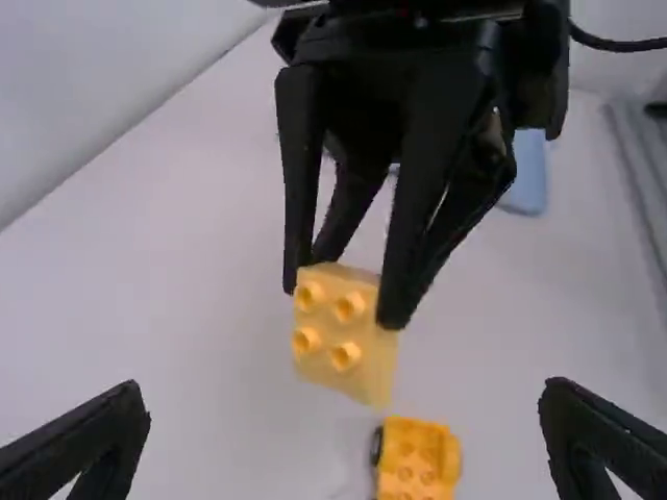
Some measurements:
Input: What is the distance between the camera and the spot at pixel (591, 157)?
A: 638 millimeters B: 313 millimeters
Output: A
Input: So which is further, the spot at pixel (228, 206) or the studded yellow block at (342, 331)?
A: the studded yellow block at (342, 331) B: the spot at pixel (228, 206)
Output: B
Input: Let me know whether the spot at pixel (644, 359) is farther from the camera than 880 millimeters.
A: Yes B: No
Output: B
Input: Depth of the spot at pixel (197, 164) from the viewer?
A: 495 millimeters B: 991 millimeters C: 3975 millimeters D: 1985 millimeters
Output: A
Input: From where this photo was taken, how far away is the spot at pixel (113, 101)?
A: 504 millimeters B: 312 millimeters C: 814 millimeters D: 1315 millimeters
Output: A
